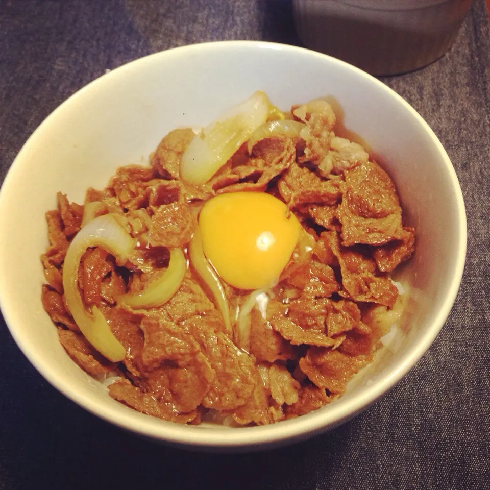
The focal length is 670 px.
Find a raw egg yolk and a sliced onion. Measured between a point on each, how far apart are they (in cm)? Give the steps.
Raw egg yolk: at (248, 238), depth: about 26.3 cm
Sliced onion: at (76, 306), depth: about 24.0 cm
Gap in the image plane: about 6.7 cm
Depth gap = 26.3 - 24.0 = 2.3 cm
Total distance = sqrt(gap in the image plane^2 + depth gap^2) = sqrt(6.7^2 + 2.3^2) = 7.1 cm
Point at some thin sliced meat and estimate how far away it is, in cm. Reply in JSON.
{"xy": [224, 367], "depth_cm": 23.7}
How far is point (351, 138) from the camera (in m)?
0.281
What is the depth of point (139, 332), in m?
0.244
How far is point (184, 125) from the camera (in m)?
0.297
